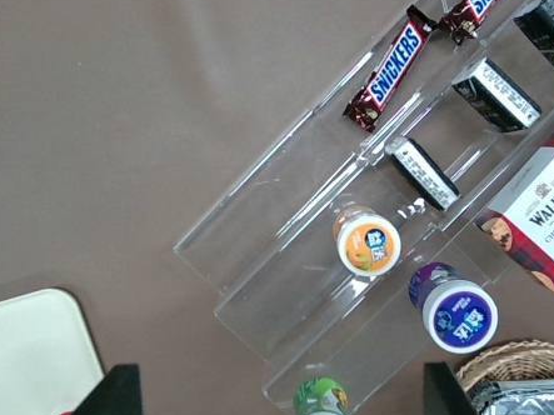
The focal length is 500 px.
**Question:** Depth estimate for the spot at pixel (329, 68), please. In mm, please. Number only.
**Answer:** 564

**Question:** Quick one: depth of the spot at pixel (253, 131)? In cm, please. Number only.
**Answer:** 57.7

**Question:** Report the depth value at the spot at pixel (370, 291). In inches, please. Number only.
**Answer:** 22.8

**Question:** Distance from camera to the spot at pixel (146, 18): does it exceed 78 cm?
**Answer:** No

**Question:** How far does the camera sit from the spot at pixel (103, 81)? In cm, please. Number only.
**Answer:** 57.6

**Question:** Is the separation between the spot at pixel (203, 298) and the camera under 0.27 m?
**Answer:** No

